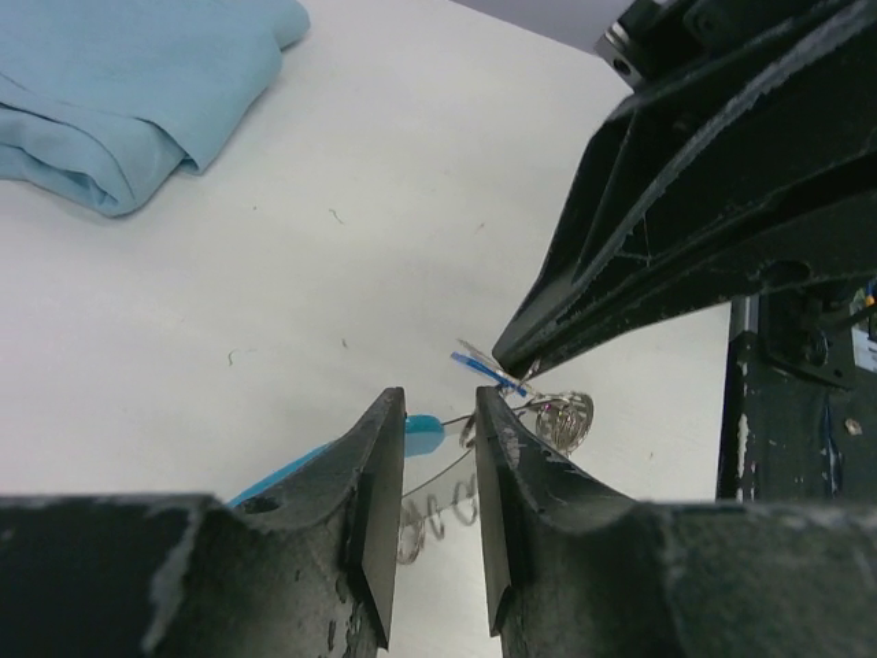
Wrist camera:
Question: lateral delta fingertips to the cloth at (124, 89)
Answer: 22.2 cm left.

Question: What forward distance along the gripper's axis separates the fingertips from the cloth at (124, 89)?
Answer: 28.8 cm.

